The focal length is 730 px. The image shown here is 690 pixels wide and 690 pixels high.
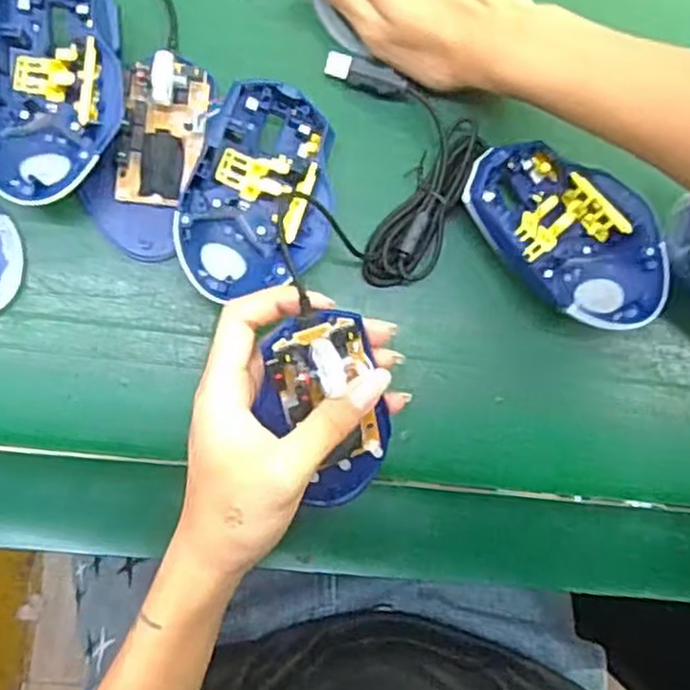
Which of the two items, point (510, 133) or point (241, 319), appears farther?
point (510, 133)

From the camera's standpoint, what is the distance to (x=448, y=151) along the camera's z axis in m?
0.414

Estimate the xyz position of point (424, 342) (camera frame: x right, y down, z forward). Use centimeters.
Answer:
(4.5, -0.2, 41.6)

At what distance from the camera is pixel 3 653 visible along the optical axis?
1.073m

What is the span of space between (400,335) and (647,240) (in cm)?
14.3

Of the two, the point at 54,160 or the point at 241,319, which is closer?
the point at 241,319

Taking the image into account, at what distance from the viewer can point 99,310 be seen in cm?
39.1

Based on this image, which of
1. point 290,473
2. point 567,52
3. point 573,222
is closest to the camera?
point 290,473

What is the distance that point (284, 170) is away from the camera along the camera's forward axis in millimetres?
388

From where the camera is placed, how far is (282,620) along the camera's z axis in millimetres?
453

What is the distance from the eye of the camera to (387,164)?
1.370 feet

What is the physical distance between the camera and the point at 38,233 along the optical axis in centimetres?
38.7

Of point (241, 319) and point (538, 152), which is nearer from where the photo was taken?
point (241, 319)

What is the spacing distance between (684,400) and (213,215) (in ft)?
0.954

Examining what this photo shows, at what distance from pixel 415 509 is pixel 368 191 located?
0.594ft

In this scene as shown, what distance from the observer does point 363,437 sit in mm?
371

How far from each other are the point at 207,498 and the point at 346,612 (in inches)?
7.04

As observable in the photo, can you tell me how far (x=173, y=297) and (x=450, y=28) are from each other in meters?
0.205

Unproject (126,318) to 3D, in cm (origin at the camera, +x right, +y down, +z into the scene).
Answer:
(-11.9, -1.4, 39.3)

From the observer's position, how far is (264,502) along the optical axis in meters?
0.321

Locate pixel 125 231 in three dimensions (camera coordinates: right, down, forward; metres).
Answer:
(-0.119, -0.062, 0.392)

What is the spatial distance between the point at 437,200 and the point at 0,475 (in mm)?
277

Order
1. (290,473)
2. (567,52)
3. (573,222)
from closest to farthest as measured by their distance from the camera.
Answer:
(290,473)
(567,52)
(573,222)
